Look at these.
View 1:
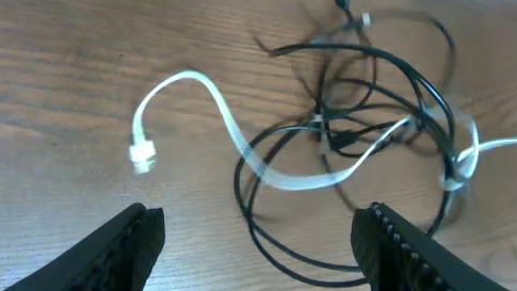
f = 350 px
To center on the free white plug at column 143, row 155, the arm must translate left.
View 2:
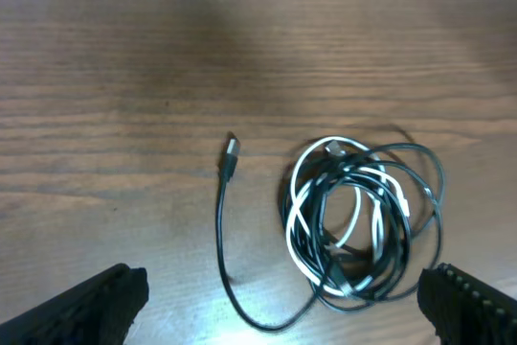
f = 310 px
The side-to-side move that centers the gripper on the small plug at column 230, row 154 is 1.7 inches left.
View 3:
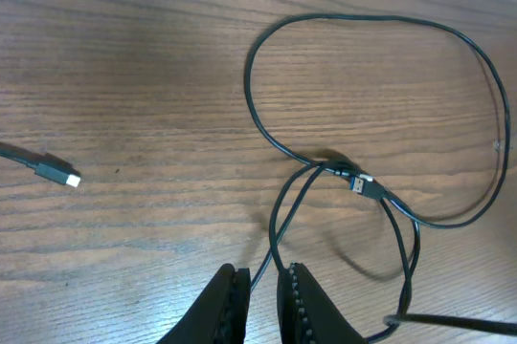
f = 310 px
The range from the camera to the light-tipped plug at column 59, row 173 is 8.5 inches.
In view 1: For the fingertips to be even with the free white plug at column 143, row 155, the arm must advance 7.2 inches.
